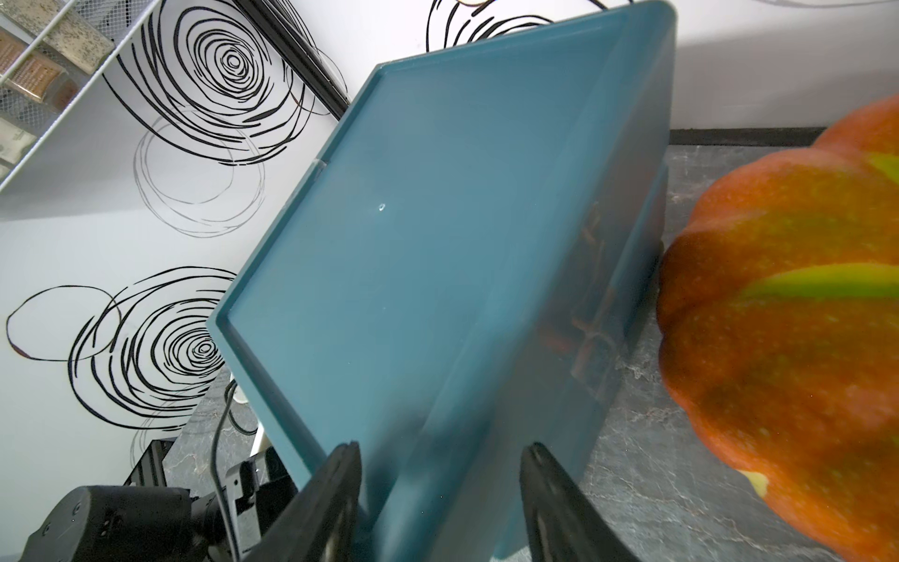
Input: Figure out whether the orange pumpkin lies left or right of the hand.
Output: right
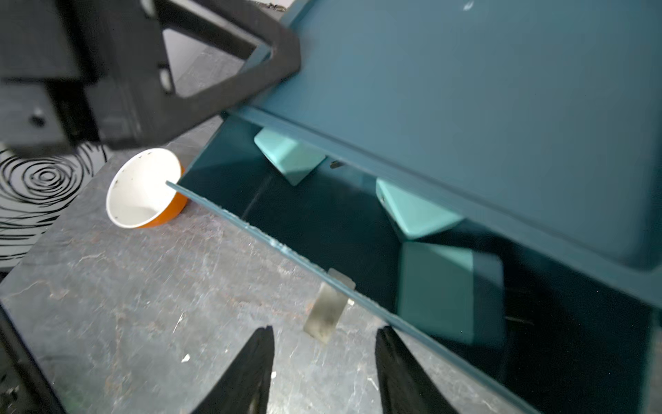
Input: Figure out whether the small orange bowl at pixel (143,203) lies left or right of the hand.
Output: left
